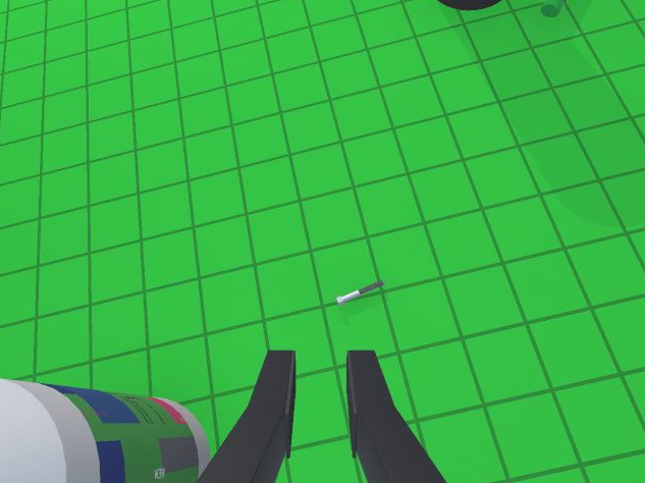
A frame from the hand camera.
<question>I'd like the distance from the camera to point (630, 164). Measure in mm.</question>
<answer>I'd say 235 millimetres.</answer>
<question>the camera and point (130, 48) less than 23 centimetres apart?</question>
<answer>no</answer>
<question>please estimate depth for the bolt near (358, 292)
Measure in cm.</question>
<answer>Its depth is about 22.5 centimetres.</answer>
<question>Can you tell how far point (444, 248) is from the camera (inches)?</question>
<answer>9.1 inches, roughly.</answer>
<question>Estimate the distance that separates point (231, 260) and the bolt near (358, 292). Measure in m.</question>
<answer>The distance is about 0.069 metres.</answer>
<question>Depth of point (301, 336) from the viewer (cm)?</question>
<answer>Point (301, 336) sits about 22.4 centimetres away.</answer>
